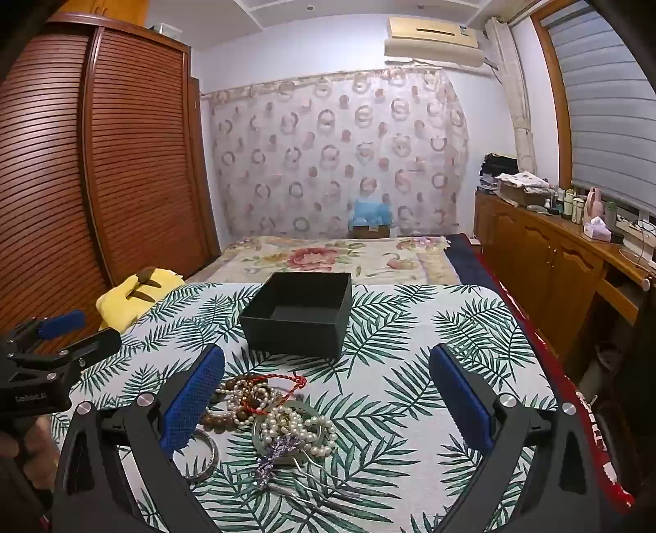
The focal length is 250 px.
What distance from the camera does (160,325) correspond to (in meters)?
0.392

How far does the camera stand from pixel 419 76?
5.048 feet

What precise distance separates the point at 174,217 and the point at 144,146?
16.50 inches

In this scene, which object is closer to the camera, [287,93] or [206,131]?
[287,93]

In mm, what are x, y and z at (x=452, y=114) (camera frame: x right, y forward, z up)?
(1074, 1637, 1387)

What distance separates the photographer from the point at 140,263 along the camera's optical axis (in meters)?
0.894

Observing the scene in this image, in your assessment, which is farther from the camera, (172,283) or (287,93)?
(287,93)

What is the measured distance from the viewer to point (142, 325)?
1.287 ft

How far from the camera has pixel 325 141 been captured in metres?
1.943

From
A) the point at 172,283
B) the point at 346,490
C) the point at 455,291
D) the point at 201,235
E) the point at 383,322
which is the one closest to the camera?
the point at 346,490

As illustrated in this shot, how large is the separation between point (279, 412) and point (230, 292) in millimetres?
316

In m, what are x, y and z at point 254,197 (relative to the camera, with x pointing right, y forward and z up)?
(-0.679, 2.222, 0.738)

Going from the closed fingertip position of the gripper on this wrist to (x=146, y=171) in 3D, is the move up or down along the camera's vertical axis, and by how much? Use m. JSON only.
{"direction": "up", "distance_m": 0.529}

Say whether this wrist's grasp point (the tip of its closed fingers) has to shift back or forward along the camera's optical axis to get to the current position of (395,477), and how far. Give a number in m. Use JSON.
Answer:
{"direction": "forward", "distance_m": 0.030}

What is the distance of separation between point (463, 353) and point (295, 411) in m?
0.214

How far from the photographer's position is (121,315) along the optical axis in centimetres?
53.3

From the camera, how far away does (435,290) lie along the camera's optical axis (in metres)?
0.411

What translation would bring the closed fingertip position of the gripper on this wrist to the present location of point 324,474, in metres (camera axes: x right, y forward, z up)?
(-0.003, 0.041, -0.135)

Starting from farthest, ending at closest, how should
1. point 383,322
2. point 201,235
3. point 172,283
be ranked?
point 201,235
point 172,283
point 383,322

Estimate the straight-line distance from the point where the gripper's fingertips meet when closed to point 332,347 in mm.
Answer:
170

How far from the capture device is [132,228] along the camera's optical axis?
83.7cm

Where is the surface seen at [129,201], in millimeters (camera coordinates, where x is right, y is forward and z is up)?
(-846, 803, 324)

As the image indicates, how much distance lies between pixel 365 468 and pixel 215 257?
1.518 meters

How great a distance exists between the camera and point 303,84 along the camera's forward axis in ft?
5.637

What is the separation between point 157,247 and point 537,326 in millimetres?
2105

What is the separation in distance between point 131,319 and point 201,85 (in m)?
2.469

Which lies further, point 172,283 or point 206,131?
point 206,131
